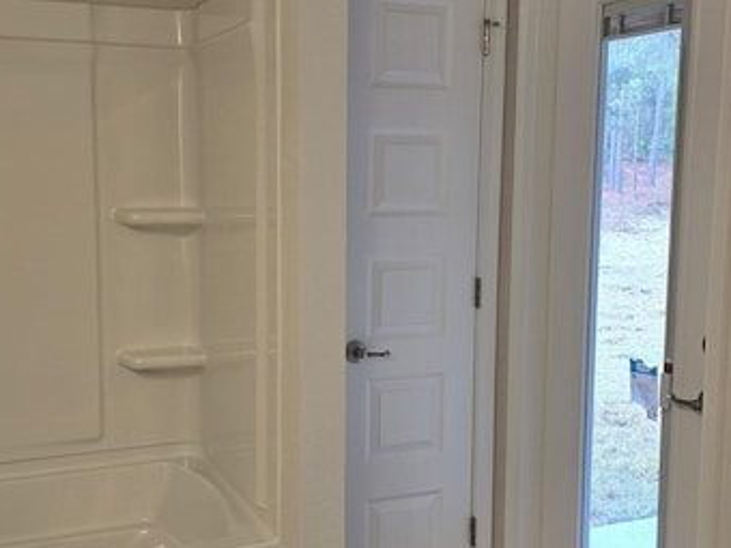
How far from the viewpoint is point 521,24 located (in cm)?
282

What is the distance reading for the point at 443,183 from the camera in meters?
2.85

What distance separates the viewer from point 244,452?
2675 mm

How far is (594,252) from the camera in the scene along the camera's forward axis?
2.67 meters

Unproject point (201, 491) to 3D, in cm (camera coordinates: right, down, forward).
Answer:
(-51, 67, 286)

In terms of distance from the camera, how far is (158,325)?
9.90 ft

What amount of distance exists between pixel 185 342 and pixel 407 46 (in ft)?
3.90

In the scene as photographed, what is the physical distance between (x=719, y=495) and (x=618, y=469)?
0.47m

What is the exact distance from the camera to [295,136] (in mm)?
2290

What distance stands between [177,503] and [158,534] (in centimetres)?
12

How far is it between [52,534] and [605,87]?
214 cm

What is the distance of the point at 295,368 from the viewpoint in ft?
7.76

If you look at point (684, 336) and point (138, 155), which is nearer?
point (684, 336)

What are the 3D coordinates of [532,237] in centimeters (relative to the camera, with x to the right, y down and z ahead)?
(50, -11, 284)

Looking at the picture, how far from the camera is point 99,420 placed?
296cm

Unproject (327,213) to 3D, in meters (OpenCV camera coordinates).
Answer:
(-0.09, -0.15, 2.32)

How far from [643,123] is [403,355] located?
971mm

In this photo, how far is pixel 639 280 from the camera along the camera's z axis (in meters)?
2.53

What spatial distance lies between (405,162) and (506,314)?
574 mm

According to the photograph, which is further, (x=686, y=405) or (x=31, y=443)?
(x=31, y=443)

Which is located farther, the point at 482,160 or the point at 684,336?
the point at 482,160
